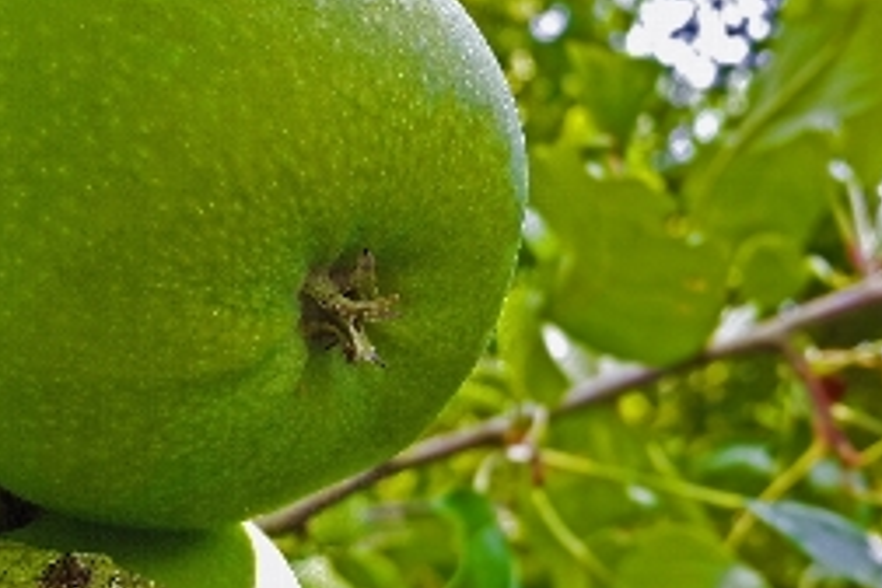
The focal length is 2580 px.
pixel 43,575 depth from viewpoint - 9.3 inches
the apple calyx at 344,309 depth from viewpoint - 10.1 inches
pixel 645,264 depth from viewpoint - 18.3 inches
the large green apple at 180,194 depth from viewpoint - 9.7 inches
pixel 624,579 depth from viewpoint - 19.6 inches
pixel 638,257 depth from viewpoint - 18.3 inches
